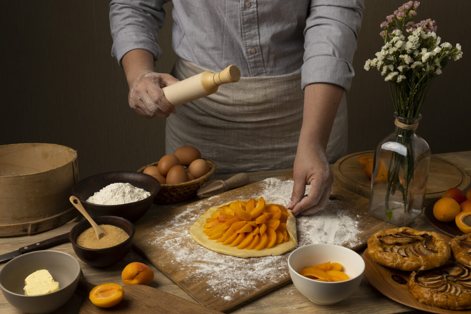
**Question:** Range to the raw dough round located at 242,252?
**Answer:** 1.23 metres.

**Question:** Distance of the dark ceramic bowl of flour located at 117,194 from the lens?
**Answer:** 1.31 metres.

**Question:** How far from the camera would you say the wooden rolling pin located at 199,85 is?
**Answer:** 1.33 metres.

